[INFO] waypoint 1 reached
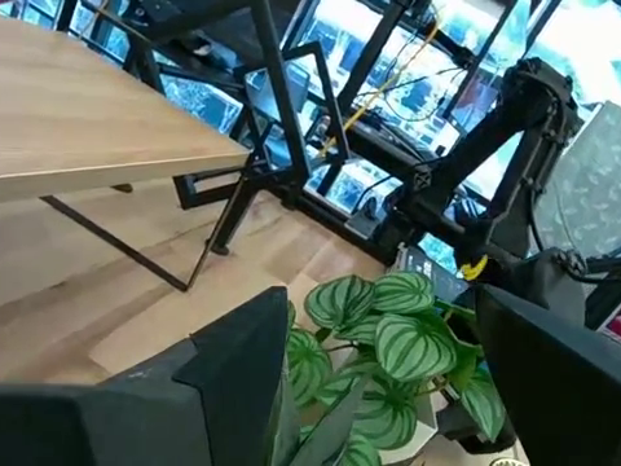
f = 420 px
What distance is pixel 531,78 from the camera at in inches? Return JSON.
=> {"estimate_in": 19.8}
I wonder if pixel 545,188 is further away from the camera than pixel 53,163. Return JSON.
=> {"estimate": true}
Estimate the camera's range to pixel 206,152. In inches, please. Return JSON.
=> {"estimate_in": 11.6}
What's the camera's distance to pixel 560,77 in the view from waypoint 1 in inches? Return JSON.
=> {"estimate_in": 19.9}
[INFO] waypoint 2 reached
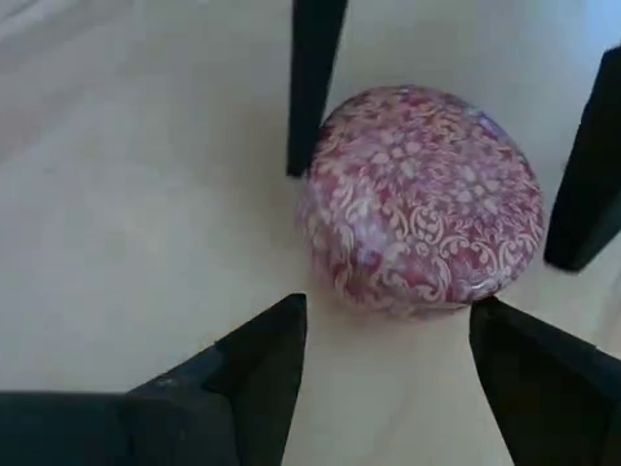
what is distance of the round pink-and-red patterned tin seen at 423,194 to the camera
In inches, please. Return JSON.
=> {"estimate_in": 3.9}
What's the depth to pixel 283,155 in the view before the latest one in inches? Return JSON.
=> {"estimate_in": 18.5}
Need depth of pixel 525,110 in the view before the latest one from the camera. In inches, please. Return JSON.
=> {"estimate_in": 20.7}
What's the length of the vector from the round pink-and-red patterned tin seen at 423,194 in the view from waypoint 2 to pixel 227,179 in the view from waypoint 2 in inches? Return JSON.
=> {"estimate_in": 2.6}
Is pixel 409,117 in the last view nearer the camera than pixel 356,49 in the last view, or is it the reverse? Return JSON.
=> {"estimate": "pixel 409,117 in the last view"}
